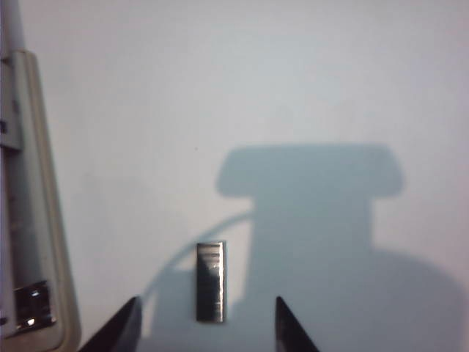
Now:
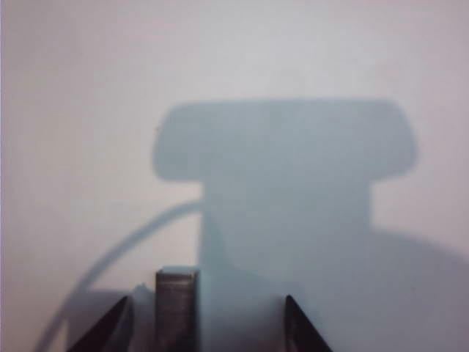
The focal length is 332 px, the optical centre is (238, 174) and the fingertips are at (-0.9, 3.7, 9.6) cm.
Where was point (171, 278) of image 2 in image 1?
[206, 246]
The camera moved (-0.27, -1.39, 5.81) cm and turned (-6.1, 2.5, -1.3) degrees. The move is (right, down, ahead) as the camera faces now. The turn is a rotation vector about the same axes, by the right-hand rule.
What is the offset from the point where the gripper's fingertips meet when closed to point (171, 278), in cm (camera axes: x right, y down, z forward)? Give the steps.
Match in image 1: (206, 246)
Lens distortion: small
Corrected for the turn = (206, 246) rotated by (6.1, -2.5, 1.3) degrees = (191, 209)
Disparity in y = 209 - 278 = -69 px
Pixels from centre = 209 - 174 = 35 px
Depth = (focal length * move down - pixels from centre * move ahead) / disparity = (332 * (-1.39) - 35 * 5.81) / (-69) = (-461.48 - 203.35) / (-69) = -664.83 / (-69) = 9.6 cm
Right of the camera = (x - centre x) * depth / focal length = (171 - 238) * 9.6 / 332 = -1.9 cm
Down from the camera = (y - centre y) * depth / focal length = (278 - 174) * 9.6 / 332 = 3.0 cm
Offset = (right, down, depth) - fingertips = (-1.9, 3.0, 9.6) - (-0.9, 3.7, 9.6) = (-1.0, -0.7, 0.0) cm
If I closed now, would that point be between the fingertips? yes
